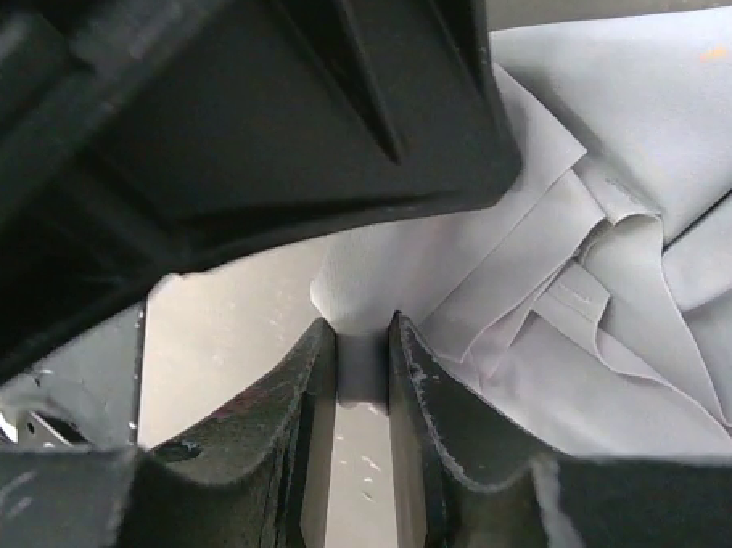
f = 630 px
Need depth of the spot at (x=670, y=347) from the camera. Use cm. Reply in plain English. From the lens, the spot at (x=670, y=347) is about 13.2 centimeters away.
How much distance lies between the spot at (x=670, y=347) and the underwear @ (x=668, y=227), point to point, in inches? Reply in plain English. Measured in 3D, the distance from the spot at (x=670, y=347) to the underwear @ (x=668, y=227) is 1.0 inches.
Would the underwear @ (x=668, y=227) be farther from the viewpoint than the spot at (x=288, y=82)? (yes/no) Yes.
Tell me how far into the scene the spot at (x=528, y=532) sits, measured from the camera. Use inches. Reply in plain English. The camera sees the spot at (x=528, y=532) at a depth of 1.6 inches.
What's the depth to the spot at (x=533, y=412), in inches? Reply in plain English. The z-distance from the camera to the spot at (x=533, y=412) is 6.2 inches.
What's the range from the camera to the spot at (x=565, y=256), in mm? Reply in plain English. From the lens, the spot at (x=565, y=256) is about 137 millimeters away.
